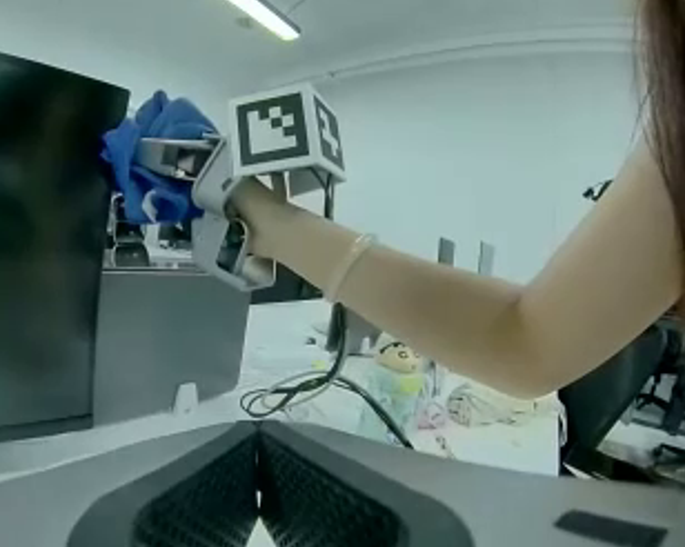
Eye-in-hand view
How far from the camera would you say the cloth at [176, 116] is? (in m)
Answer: 0.280 m
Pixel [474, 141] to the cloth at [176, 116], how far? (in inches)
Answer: 115.5 in
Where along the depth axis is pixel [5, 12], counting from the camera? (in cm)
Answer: 137.8 cm
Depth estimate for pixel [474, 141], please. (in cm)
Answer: 274.4 cm
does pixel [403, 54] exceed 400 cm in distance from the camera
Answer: No
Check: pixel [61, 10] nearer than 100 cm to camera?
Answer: No
